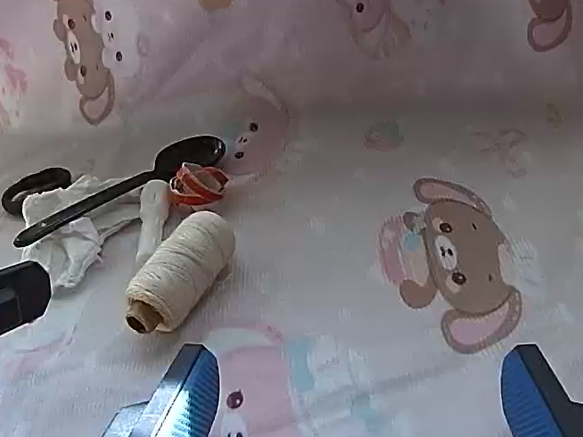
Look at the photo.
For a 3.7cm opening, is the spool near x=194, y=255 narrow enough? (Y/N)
Y
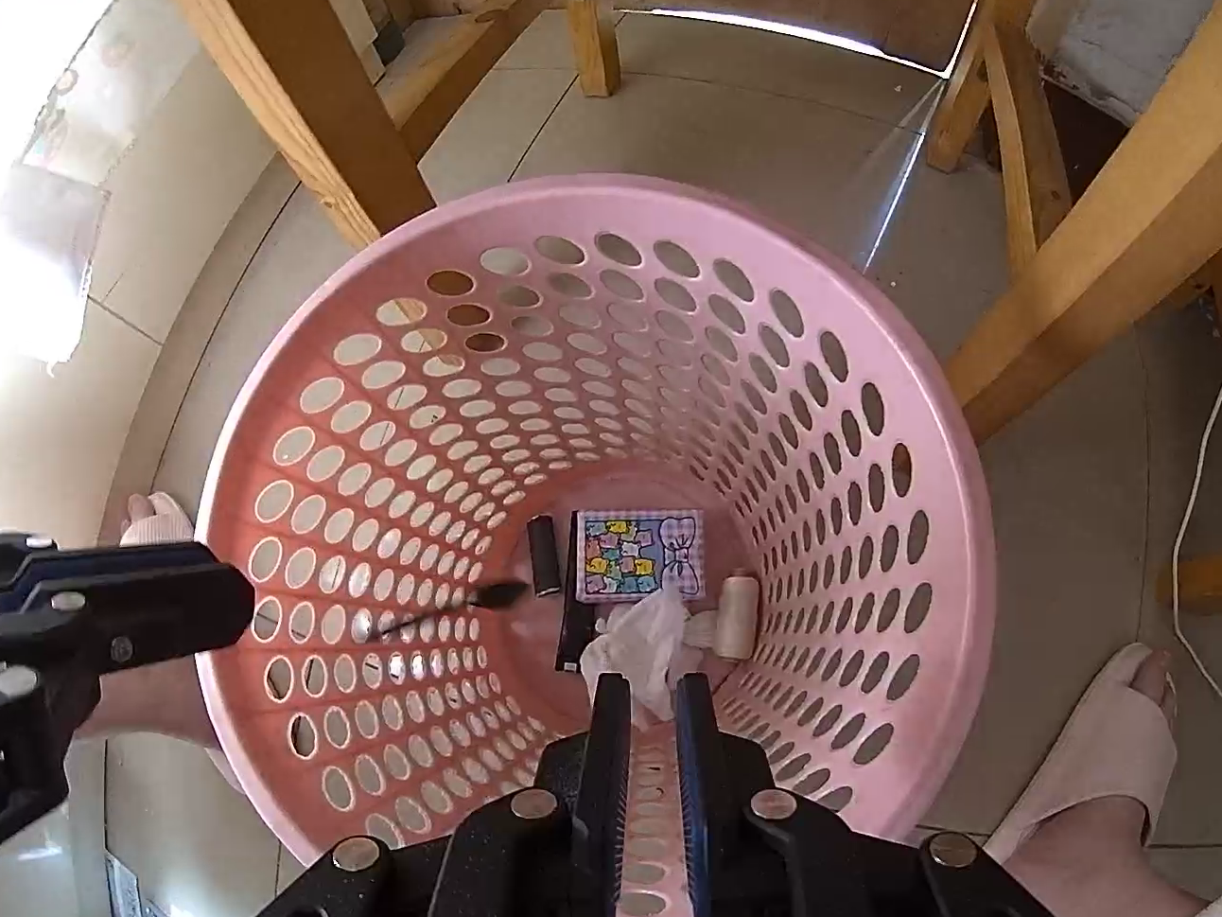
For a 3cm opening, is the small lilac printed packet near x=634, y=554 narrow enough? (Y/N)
N
